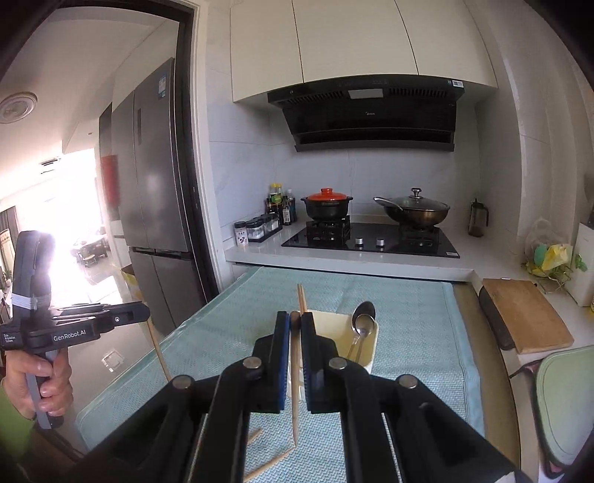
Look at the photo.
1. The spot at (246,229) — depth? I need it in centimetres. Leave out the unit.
103.1
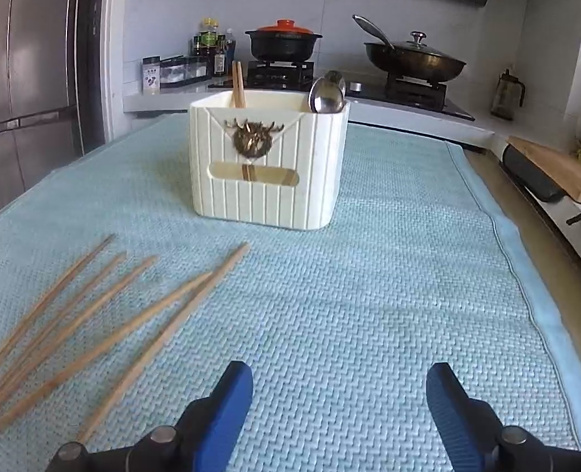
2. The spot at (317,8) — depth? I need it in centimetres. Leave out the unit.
114.6
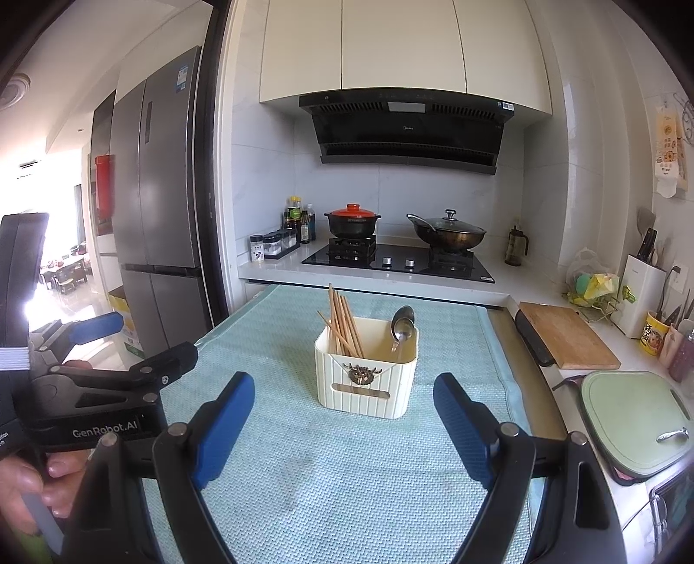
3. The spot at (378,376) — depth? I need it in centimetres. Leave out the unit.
39.0
